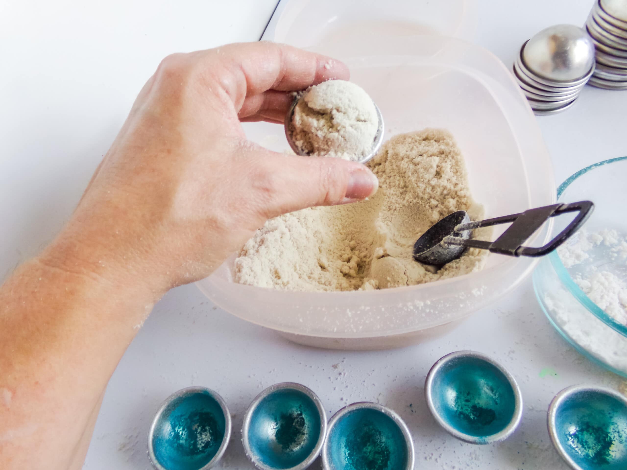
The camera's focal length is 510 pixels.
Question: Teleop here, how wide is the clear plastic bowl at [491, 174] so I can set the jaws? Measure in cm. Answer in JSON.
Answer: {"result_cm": 20.8}

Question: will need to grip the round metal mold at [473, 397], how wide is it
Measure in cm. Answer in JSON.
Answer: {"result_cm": 5.7}

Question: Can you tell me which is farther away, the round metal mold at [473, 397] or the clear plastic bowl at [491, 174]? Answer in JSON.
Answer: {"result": "clear plastic bowl"}

